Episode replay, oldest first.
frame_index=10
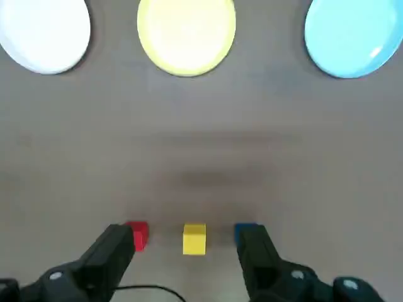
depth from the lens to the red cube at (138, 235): 52.0 cm.
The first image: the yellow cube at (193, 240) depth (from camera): 52.4 cm.
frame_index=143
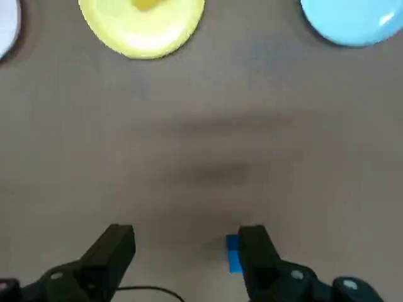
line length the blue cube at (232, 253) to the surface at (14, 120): 44.3 cm.
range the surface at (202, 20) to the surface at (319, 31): 17.5 cm.
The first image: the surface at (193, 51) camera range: 47.0 cm.
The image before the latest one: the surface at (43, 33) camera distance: 46.9 cm.
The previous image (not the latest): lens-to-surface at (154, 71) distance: 48.8 cm.
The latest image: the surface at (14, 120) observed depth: 41.3 cm.
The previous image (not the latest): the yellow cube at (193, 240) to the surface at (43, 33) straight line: 51.3 cm.
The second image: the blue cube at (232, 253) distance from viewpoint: 42.9 cm.
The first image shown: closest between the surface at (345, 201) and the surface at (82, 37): The surface at (82, 37).
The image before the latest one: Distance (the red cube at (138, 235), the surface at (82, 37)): 41.4 cm.
